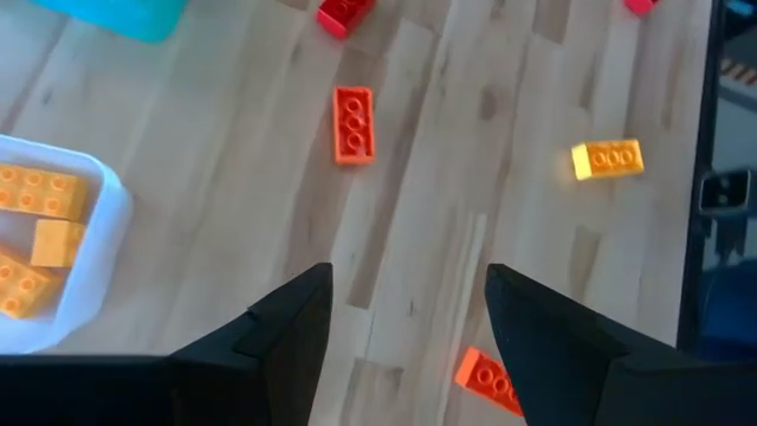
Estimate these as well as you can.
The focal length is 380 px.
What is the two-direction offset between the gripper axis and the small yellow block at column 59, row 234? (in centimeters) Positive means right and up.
-23.4, -4.7
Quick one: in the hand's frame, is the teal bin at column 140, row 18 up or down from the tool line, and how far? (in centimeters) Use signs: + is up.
9.9
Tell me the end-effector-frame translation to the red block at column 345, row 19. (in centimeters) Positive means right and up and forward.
-4.3, 10.5, 29.0
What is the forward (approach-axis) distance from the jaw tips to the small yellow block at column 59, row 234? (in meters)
0.146
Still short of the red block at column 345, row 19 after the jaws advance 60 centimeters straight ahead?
No.
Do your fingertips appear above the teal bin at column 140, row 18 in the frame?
No.
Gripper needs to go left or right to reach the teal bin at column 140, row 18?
left
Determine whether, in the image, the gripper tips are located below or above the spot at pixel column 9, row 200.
Below.
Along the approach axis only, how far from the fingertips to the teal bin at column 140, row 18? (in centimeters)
22.8
